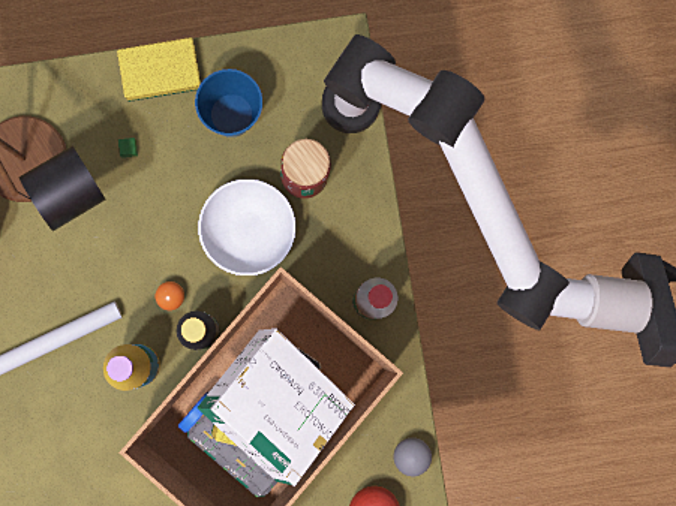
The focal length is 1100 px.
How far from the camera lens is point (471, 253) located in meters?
2.277

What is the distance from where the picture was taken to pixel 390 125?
7.516ft

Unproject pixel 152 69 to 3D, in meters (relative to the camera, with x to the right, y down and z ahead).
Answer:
(-0.258, -0.255, 1.521)

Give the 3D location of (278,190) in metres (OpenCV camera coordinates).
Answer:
(-0.081, -0.084, 1.493)

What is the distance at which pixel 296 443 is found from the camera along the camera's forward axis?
134.5 cm

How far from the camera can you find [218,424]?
1343mm

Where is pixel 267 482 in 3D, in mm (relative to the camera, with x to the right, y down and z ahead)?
(-92, 299, 1438)

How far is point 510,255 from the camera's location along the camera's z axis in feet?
4.374

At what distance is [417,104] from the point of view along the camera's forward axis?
4.225ft

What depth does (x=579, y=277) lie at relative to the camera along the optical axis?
7.494 ft

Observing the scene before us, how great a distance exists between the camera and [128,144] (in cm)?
151.7

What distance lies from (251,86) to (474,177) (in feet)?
1.192

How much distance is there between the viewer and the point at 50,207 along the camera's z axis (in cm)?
134.1

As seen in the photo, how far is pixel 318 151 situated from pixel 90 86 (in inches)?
14.20
